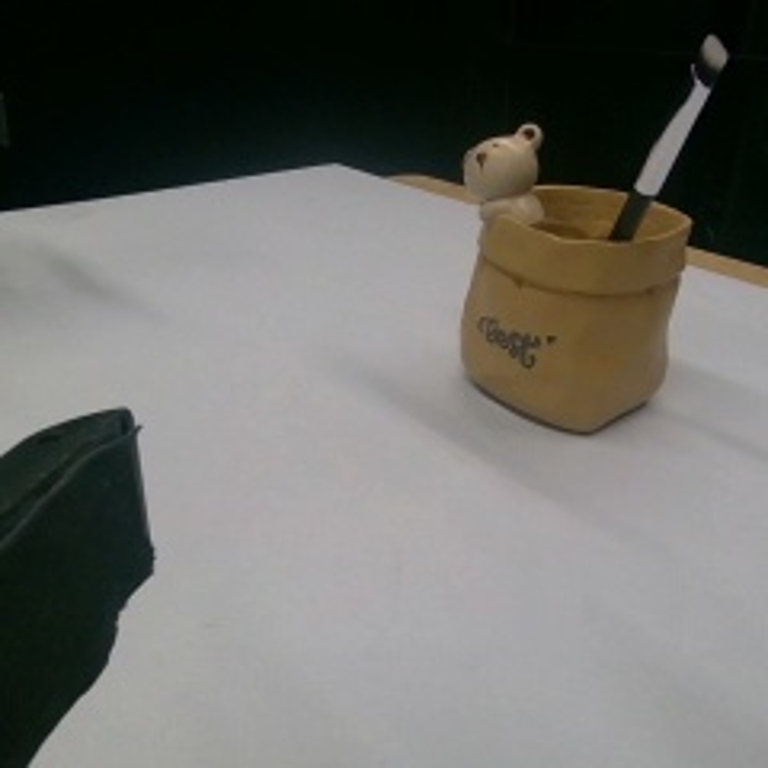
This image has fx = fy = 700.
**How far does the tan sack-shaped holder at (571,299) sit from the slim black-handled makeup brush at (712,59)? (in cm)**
8.9 cm.

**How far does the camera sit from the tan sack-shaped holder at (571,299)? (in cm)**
24.5 cm.

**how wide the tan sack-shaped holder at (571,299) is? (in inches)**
3.0 in.

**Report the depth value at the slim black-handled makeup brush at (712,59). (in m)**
0.175 m.

